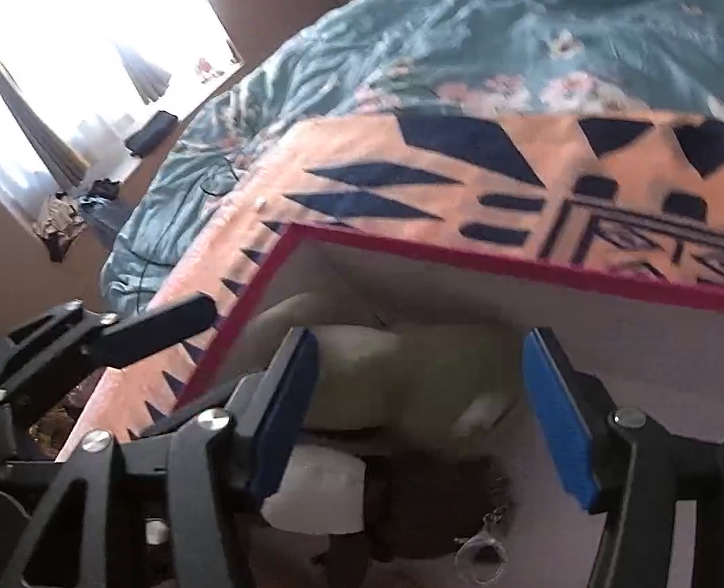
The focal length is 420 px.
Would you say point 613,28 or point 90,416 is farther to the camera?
point 613,28

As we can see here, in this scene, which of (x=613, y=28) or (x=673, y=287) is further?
(x=613, y=28)

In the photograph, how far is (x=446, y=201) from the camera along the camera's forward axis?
317mm

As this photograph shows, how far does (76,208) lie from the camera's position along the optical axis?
1670mm

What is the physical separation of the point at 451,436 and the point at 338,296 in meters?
0.108

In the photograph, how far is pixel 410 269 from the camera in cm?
18.6

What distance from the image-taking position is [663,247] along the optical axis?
0.206 m

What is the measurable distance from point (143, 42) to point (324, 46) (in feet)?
4.775

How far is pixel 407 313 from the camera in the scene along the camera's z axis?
9.59 inches

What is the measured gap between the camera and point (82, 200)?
169.8 cm

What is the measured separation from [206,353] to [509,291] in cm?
14.3

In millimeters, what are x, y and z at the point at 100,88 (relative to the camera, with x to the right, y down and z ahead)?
(-1410, -977, 1704)

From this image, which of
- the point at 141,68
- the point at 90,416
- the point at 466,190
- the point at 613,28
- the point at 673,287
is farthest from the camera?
the point at 141,68

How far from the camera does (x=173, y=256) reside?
2.451 feet

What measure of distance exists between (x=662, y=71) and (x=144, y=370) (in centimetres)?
70.9

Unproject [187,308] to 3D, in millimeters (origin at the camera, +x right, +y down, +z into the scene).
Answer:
(-72, 8, 166)

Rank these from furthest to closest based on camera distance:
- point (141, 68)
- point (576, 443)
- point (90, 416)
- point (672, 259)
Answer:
point (141, 68) → point (90, 416) → point (672, 259) → point (576, 443)

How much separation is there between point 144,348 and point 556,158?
0.963ft

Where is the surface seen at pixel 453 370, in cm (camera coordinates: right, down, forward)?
(4.0, 3.5, 18.3)

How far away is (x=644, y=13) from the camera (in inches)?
17.84

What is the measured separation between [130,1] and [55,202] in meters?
1.067

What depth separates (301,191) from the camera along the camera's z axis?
43.1 cm

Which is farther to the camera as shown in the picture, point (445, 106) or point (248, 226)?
point (445, 106)
